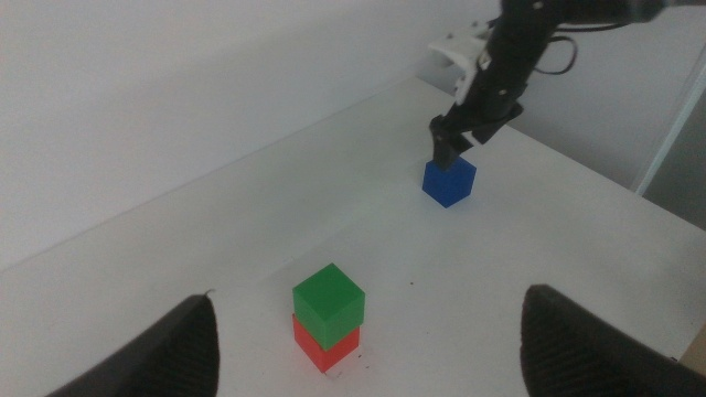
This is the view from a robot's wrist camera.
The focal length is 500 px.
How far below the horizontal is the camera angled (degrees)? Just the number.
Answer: 45
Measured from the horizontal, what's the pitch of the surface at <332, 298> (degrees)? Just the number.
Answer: 3
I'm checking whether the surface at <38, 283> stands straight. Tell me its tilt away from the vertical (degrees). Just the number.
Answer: 90
